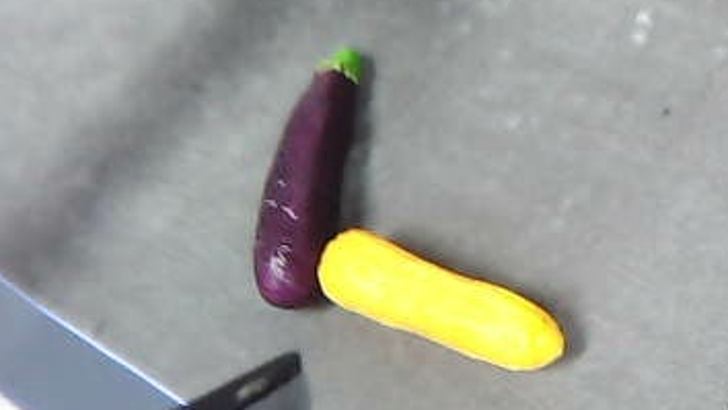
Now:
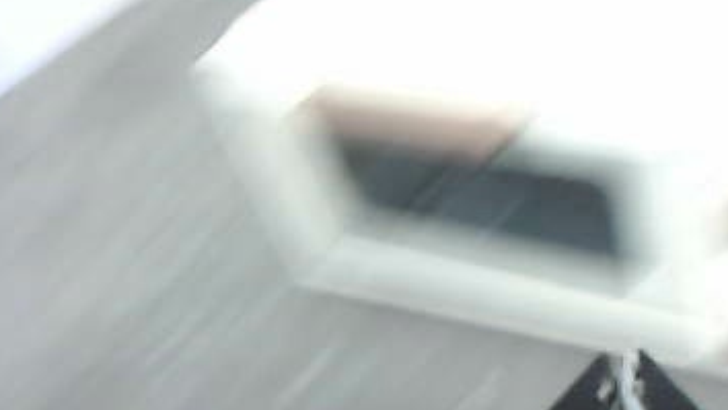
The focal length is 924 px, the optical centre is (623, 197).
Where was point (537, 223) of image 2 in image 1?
out of view
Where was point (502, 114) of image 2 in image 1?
out of view
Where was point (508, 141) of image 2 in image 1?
out of view
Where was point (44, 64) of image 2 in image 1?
out of view
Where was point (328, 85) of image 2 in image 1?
out of view
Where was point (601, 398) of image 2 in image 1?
on the gripper
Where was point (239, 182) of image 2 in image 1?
out of view
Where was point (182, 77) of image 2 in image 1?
out of view
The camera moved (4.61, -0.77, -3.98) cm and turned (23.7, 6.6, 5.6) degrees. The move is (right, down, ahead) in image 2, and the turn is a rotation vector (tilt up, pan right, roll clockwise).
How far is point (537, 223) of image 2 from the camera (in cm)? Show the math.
In image 1: out of view, so can't triangulate
Depth ≈ 53.1 cm
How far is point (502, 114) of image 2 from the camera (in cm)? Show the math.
In image 1: out of view, so can't triangulate
Depth ≈ 46.2 cm
